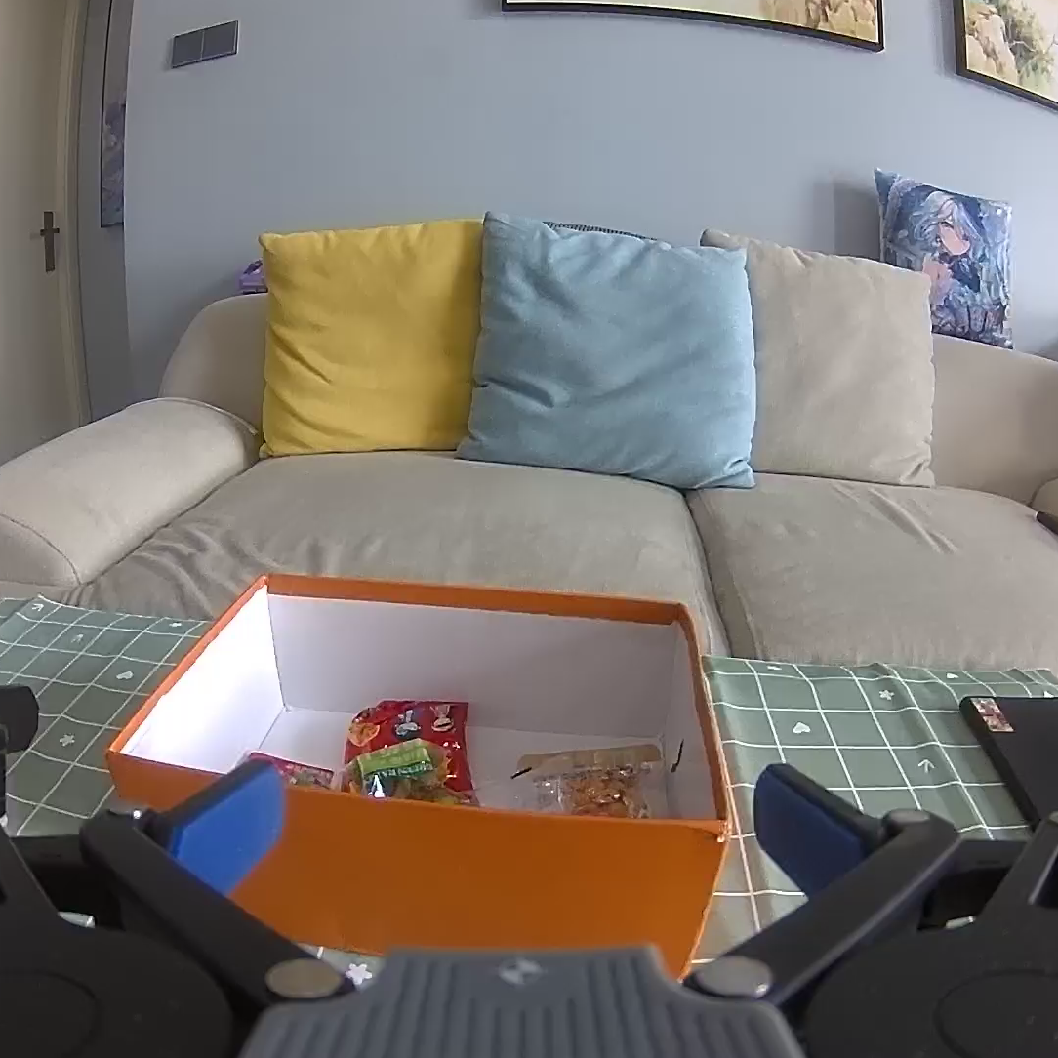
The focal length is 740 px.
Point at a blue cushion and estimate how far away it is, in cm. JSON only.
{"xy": [616, 348], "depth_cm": 104.3}
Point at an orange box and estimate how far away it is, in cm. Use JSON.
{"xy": [550, 670], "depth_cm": 50.5}
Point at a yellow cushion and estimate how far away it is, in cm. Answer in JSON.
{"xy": [372, 317], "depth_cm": 112.3}
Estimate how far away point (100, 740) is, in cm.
49.2
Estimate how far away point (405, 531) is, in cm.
84.5
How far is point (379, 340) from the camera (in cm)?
113.1
